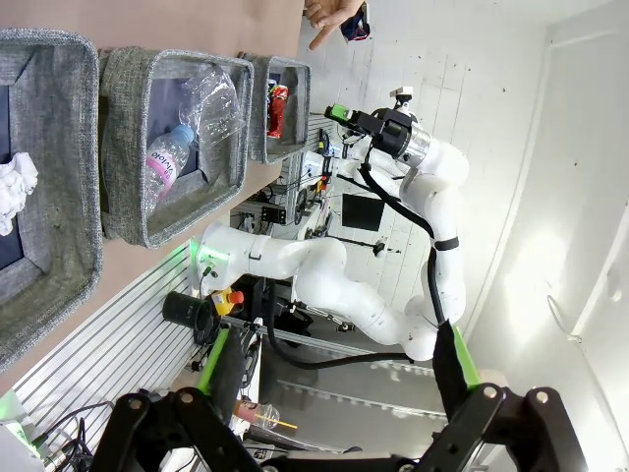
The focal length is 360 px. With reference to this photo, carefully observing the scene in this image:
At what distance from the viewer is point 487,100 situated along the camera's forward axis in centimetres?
315.1

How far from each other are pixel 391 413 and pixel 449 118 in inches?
116.97

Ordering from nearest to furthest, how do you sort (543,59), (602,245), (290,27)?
(290,27) → (602,245) → (543,59)

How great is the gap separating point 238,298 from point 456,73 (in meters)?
3.233

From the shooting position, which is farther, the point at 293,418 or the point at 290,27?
the point at 293,418

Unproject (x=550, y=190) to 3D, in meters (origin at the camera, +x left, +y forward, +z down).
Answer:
(-2.032, 2.636, -0.447)

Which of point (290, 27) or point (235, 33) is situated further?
point (290, 27)

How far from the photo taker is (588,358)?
5.377ft

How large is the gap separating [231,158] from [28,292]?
1.327ft

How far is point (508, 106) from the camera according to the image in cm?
311.2

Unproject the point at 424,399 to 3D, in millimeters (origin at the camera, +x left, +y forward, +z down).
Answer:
(-1080, 3290, 1614)

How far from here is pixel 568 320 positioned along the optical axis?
199.1cm

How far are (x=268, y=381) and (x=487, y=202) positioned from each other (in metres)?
2.905

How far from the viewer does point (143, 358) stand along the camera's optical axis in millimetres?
753

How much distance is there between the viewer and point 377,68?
3325mm

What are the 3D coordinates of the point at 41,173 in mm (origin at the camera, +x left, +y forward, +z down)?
(255, 254, -63)

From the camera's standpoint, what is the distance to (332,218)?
361.0 cm

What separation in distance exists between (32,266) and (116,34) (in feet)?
0.866

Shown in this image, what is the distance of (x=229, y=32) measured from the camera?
1.815 ft

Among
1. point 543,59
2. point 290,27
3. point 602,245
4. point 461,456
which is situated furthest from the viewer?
point 543,59

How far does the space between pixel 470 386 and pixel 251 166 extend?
0.790 metres

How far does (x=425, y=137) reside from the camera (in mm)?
708

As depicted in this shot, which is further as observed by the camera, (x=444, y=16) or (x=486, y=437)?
(x=444, y=16)
